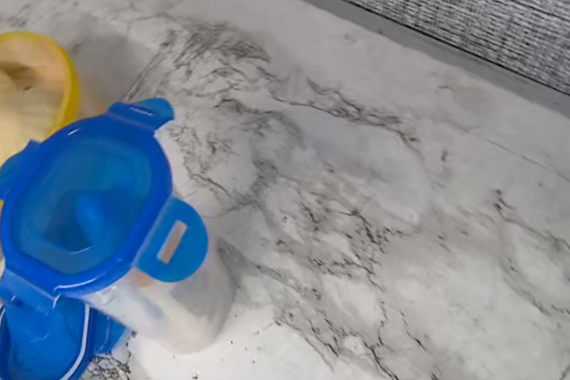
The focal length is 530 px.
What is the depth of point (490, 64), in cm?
38.7
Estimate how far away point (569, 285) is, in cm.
31.0
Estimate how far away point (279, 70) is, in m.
0.45
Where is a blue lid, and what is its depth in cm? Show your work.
Location: (86, 186)
Endpoints: (82, 120), (91, 293)
Apparent size = sqrt((91 - 82)^2 + (293 - 120)^2) = 173 px
Physical size: about 7.6 cm
Depth = focal length * physical size / apparent size = 530 * 7.6 / 173 = 23.3 cm
